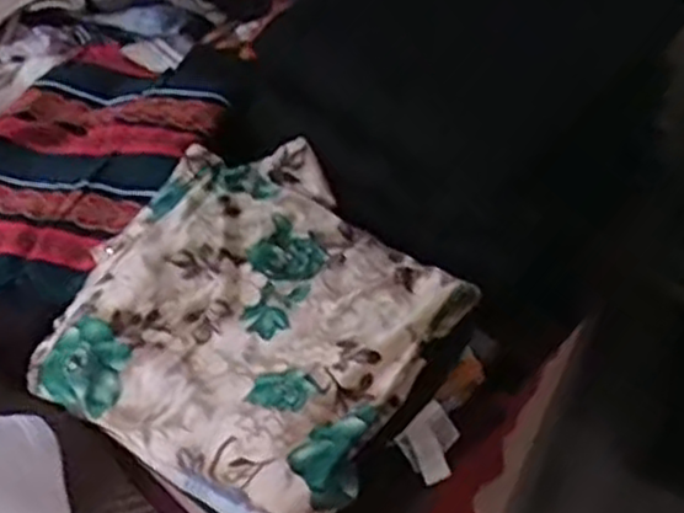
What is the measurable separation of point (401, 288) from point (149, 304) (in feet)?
0.54

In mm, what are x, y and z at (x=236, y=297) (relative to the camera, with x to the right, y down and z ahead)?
(-69, 27, 573)

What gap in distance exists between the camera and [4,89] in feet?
2.99

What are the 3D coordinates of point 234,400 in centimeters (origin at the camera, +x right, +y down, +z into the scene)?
(-6.1, 8.2, 50.0)

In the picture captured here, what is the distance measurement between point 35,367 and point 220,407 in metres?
0.15

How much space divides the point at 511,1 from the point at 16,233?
432 millimetres

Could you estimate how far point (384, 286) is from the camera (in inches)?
21.93

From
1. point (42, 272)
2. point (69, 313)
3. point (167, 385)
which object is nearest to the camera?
point (167, 385)

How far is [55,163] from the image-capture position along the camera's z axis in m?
0.73

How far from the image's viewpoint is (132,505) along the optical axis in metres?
0.59

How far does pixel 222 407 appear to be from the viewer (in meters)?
0.50

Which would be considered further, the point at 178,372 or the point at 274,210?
the point at 274,210

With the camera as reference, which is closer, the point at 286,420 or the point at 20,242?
the point at 286,420

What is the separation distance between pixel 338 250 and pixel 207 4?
1.467ft

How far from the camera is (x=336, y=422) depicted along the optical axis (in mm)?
482

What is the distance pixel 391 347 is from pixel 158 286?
0.562 feet

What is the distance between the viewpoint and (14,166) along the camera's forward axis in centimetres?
73.5

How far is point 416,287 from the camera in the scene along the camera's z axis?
1.807 feet

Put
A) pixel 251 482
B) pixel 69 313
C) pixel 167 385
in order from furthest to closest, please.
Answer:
pixel 69 313 > pixel 167 385 > pixel 251 482

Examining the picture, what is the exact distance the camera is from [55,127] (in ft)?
2.45

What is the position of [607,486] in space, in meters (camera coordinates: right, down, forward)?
(0.337, 0.293, 1.105)

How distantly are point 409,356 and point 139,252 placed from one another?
0.21 m

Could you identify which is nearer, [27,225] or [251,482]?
[251,482]
